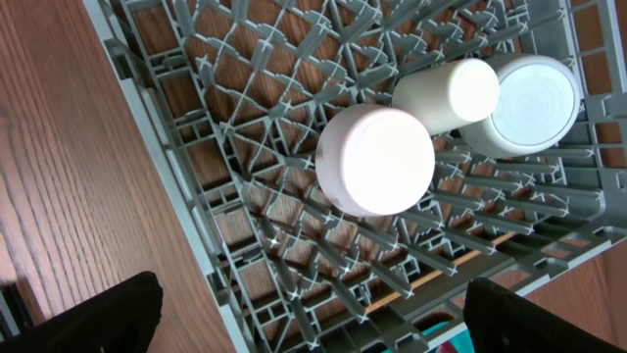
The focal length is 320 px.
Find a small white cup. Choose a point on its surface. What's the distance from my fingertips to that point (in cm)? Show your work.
Where the fingertips would meet: pixel (311, 289), depth ≈ 9.5 cm
Small white cup: pixel (375, 156), depth ≈ 28.9 cm
Forward = object depth − fingertip depth = 28.9 − 9.5 = 19.4 cm
Right of the fingertips ≈ 5.6 cm
Down from the fingertips ≈ -5.3 cm
Straight-line distance = √(forward² + right² + down²) = √(19.4² + 5.6² + (-5.3)²) = 20.9 cm
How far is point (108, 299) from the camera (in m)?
0.073
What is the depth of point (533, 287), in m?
0.342
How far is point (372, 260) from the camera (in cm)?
39.5
